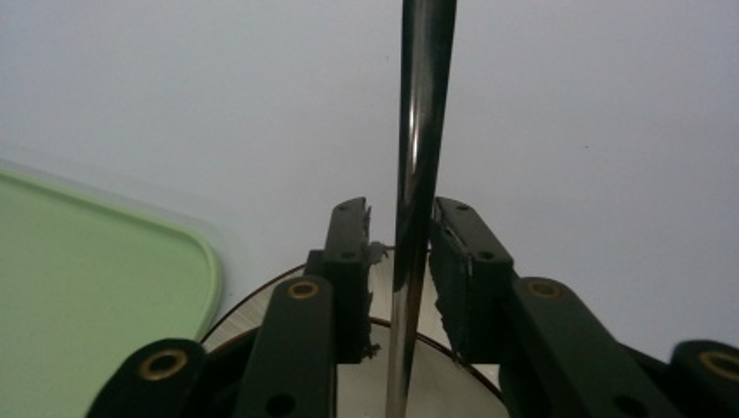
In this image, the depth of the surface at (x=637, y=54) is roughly 21.0 centimetres.
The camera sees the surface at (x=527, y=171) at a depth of 19.4 centimetres.
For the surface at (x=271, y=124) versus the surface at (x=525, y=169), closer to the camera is the surface at (x=525, y=169).
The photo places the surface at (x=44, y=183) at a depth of 23.6 centimetres.
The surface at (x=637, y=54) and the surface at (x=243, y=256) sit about 24.4 centimetres from each other.
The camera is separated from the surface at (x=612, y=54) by 21.3 centimetres.
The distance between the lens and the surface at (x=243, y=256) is 20.0 centimetres.
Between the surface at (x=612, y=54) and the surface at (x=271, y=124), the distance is 20.3 centimetres.
